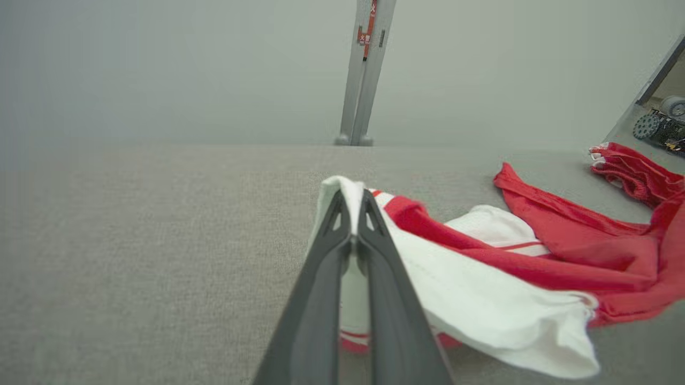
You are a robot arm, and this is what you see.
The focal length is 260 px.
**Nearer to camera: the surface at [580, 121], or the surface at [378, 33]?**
Of the surface at [378, 33] and the surface at [580, 121], the one nearer the lens is the surface at [378, 33].

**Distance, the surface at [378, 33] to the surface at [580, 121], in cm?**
The real-world distance between the surface at [378, 33] and the surface at [580, 121] is approximately 79.3 centimetres.

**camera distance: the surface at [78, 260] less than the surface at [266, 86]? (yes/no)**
yes

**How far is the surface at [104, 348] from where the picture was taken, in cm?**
Relative to the camera, the surface at [104, 348] sits at a depth of 15.5 centimetres.

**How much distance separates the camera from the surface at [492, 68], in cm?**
The surface at [492, 68] has a depth from the camera of 67.5 centimetres.

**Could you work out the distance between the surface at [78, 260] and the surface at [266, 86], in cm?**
Going straight from the surface at [78, 260] to the surface at [266, 86] covers 48.9 centimetres.

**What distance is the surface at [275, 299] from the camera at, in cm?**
The estimated depth of the surface at [275, 299] from the camera is 19.5 centimetres.

